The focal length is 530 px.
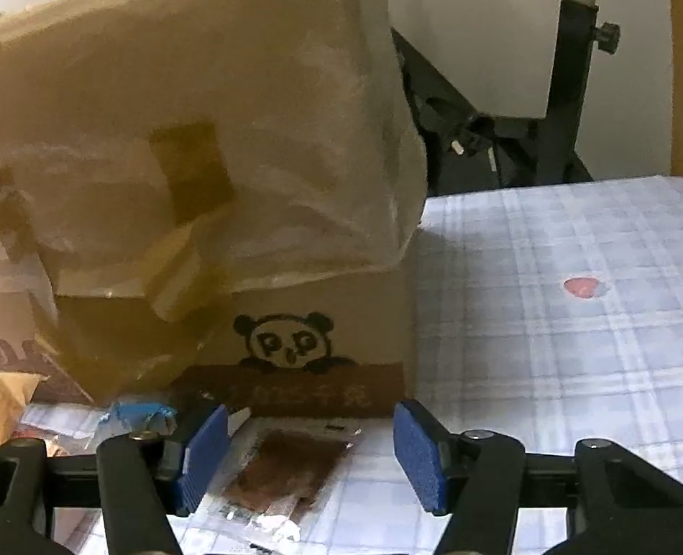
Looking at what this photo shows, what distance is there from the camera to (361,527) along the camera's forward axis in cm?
21.3

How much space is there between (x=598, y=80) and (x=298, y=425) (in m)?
1.090

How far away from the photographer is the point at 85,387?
25.5 centimetres

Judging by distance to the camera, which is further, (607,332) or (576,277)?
(576,277)

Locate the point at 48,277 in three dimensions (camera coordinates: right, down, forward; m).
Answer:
(-0.148, 0.000, 0.245)

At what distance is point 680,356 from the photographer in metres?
0.256

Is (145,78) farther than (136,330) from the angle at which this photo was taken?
No

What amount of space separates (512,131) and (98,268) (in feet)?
3.128

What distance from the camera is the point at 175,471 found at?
0.089 m

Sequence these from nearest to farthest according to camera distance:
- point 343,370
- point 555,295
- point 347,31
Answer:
1. point 347,31
2. point 343,370
3. point 555,295

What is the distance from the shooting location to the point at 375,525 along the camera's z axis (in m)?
0.213

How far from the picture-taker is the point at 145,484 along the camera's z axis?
7.6 centimetres

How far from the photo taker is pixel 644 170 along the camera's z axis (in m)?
1.043

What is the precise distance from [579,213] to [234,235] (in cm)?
31.6

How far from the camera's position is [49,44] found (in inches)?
7.04

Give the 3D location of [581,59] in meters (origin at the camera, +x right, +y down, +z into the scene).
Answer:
(0.422, -0.377, 0.820)

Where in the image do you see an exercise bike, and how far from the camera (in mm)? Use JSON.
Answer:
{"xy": [561, 90], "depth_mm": 884}

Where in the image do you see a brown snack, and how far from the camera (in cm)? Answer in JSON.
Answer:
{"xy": [282, 471], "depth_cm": 24.6}

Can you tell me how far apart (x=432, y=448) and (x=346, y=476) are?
0.153 metres
